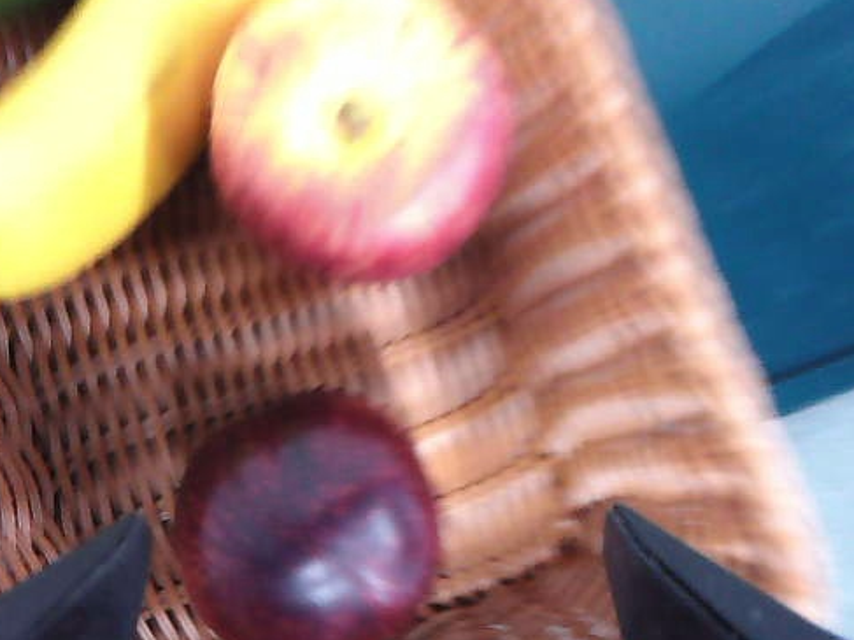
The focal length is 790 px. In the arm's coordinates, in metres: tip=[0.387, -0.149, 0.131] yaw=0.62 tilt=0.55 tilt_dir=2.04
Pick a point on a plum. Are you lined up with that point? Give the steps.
Plum: pixel (307, 525)
Where the gripper would land: (369, 522)
Offset right in the image ≈ -0.012 m
Offset up in the image ≈ 0.000 m
Image right, in the arm's axes = (cos(yaw), sin(yaw)) = (cos(0.62), sin(0.62)) = (0.814, 0.581)
Image up, in the arm's axes = (-sin(yaw), cos(yaw)) = (-0.581, 0.814)
Move = offset right · image right + offset up · image up = -0.012 · (0.814, 0.581) + 0.000 · (-0.581, 0.814) = (-0.010, -0.007) m
Target = tip + move = (0.387, -0.149) + (-0.010, -0.007) = (0.377, -0.156) m
Length of the move = √((-0.010)² + (-0.007)²) = 0.012 m
Lined up (within 0.02 m)? 0.012 < 0.02, so yes
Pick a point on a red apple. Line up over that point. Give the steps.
Red apple: pixel (358, 114)
Where the gripper would land: (369, 522)
Offset right in the image ≈ -0.002 m
Offset up in the image ≈ 0.083 m
Image right, in the arm's axes = (cos(yaw), sin(yaw)) = (cos(0.62), sin(0.62)) = (0.814, 0.581)
Image up, in the arm's axes = (-sin(yaw), cos(yaw)) = (-0.581, 0.814)
Move = offset right · image right + offset up · image up = -0.002 · (0.814, 0.581) + 0.083 · (-0.581, 0.814) = (-0.050, 0.066) m
Target = tip + move = (0.387, -0.149) + (-0.050, 0.066) = (0.337, -0.083) m
Length of the move = √((-0.050)² + 0.066²) = 0.083 m
Lined up already (within 0.02 m)? 0.083 ≥ 0.02, so no
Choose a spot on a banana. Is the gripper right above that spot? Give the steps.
Banana: pixel (71, 148)
Where the gripper would land: (369, 522)
Offset right in the image ≈ -0.062 m
Offset up in the image ≈ 0.079 m
Image right, in the arm's axes = (cos(yaw), sin(yaw)) = (cos(0.62), sin(0.62)) = (0.814, 0.581)
Image up, in the arm's axes = (-sin(yaw), cos(yaw)) = (-0.581, 0.814)
Move = offset right · image right + offset up · image up = -0.062 · (0.814, 0.581) + 0.079 · (-0.581, 0.814) = (-0.096, 0.028) m
Target = tip + move = (0.387, -0.149) + (-0.096, 0.028) = (0.291, -0.121) m
Length of the move = √((-0.096)² + 0.028²) = 0.100 m
Lined up (within 0.02 m)? 0.100 ≥ 0.02, so no
